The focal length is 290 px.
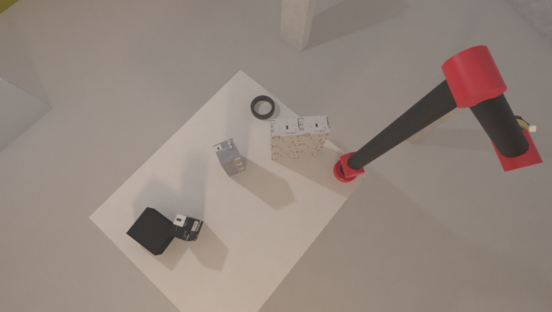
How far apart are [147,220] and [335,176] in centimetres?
72.3

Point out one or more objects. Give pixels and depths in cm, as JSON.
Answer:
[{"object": "box", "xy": [298, 136], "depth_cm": 91.5}]

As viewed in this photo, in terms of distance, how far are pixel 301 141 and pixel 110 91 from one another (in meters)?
1.714

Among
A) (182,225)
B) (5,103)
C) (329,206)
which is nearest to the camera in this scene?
(182,225)

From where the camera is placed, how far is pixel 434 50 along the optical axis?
220.2 centimetres

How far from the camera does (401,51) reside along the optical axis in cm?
219.5

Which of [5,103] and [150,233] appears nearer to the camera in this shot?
[150,233]

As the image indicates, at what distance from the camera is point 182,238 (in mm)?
959

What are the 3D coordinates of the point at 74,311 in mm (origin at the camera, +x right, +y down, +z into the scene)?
(-1174, 905, 1680)

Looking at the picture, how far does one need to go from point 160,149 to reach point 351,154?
0.754 metres

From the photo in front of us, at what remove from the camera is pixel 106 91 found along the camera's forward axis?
2053 millimetres

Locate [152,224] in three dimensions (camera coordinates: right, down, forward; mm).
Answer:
(-440, 245, 1028)

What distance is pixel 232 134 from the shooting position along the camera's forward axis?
3.935 feet

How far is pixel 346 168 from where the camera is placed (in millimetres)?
1038

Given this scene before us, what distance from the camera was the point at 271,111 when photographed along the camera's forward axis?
1.204 metres

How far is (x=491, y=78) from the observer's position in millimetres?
453

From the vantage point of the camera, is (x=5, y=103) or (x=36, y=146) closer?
(x=5, y=103)

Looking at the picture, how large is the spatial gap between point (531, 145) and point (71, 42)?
270.8 centimetres
